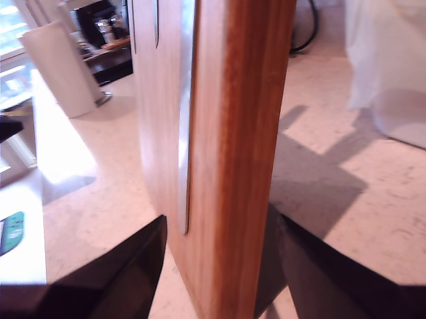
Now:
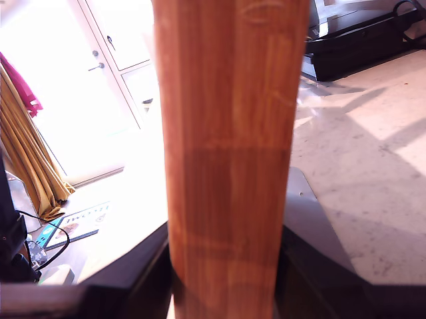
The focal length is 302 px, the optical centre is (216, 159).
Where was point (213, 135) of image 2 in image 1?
[249, 133]
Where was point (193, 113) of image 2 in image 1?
[242, 124]
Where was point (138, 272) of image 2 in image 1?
on the gripper
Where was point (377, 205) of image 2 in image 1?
[281, 170]
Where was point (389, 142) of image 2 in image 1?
hidden
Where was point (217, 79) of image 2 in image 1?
[253, 108]
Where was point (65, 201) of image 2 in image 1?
out of view
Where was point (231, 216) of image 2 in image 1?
[254, 173]
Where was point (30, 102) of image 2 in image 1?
out of view
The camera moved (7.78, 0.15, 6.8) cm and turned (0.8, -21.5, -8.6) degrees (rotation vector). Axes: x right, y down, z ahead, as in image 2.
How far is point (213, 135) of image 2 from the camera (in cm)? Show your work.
Match in image 1: (249, 133)
Lens distortion: small
Corrected for the turn = (249, 133) rotated by (-0.8, 21.5, 8.6) degrees = (378, 149)
Disparity in x = 378 - 213 = 165 px
Pixels from centre = 378 - 216 = 162 px
Depth = (focal length · move right - pixels from centre · move ahead) / disparity = (302 · 7.78 - 162 · 6.8) / 165 = (2349.56 - 1101.6) / 165 = 1247.96 / 165 = 7.6 cm
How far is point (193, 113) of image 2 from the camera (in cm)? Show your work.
Match in image 1: (242, 124)
Lens distortion: small
Corrected for the turn = (242, 124) rotated by (-0.8, 21.5, 8.6) degrees = (371, 139)
Disparity in x = 371 - 193 = 178 px
Pixels from centre = 371 - 216 = 155 px
Depth = (focal length · move right - pixels from centre · move ahead) / disparity = (302 · 7.78 - 155 · 6.8) / 178 = (2349.56 - 1054) / 178 = 1295.56 / 178 = 7.3 cm
